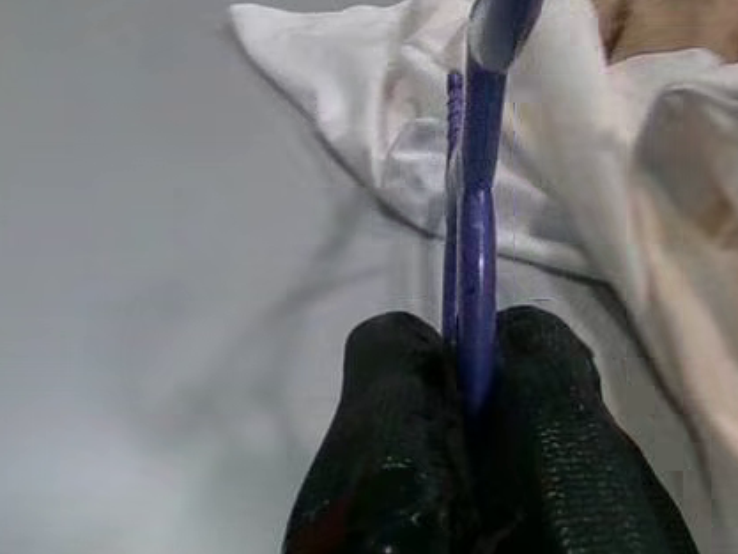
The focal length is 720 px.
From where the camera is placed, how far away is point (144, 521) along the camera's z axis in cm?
17.9

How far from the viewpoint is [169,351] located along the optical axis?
0.23m

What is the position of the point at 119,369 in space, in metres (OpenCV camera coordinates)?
(-0.075, 0.028, 0.218)

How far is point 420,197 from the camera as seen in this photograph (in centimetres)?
27.3

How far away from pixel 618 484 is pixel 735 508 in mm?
131

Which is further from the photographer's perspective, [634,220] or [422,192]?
[422,192]

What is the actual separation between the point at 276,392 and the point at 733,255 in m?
0.14

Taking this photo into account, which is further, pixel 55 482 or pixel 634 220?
pixel 634 220

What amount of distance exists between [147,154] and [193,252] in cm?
7.8

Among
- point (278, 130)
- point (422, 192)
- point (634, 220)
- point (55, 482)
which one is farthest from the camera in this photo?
point (278, 130)

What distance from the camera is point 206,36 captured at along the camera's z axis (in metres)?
0.43

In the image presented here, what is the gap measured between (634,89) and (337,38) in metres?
0.20

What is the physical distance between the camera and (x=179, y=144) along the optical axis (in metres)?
0.33

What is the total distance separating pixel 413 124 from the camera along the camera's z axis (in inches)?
11.38

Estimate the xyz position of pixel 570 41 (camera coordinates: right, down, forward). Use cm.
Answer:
(8.0, -9.3, 27.9)

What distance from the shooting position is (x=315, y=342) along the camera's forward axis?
22.9 centimetres

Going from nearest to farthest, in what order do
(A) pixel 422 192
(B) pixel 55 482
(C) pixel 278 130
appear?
1. (B) pixel 55 482
2. (A) pixel 422 192
3. (C) pixel 278 130

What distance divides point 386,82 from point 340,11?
0.477 ft

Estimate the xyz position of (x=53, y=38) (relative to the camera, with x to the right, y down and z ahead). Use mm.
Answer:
(-182, -139, 420)

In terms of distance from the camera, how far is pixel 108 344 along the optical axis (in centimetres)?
22.6

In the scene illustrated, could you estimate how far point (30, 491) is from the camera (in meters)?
0.18

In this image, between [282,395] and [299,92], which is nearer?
[282,395]

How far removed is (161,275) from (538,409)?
203mm
